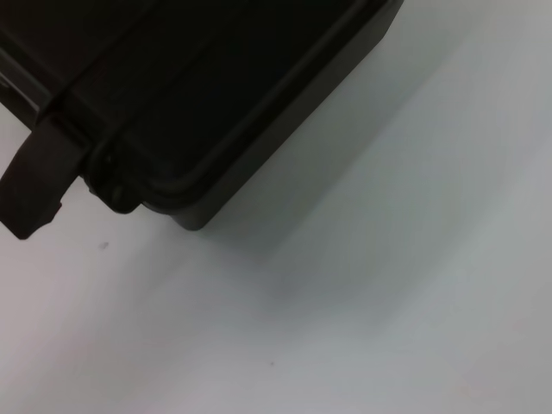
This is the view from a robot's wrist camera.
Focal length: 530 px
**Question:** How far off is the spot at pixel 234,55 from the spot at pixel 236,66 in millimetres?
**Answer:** 5

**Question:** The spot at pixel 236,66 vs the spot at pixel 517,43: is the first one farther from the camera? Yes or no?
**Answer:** no

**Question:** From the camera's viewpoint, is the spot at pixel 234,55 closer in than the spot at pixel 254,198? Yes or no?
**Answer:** yes

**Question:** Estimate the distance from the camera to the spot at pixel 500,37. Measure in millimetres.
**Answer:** 355

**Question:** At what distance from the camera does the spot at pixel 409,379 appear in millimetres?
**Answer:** 330

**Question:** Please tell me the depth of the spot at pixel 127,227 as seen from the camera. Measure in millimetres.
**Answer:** 322

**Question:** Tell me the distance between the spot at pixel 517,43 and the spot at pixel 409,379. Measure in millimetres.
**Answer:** 228

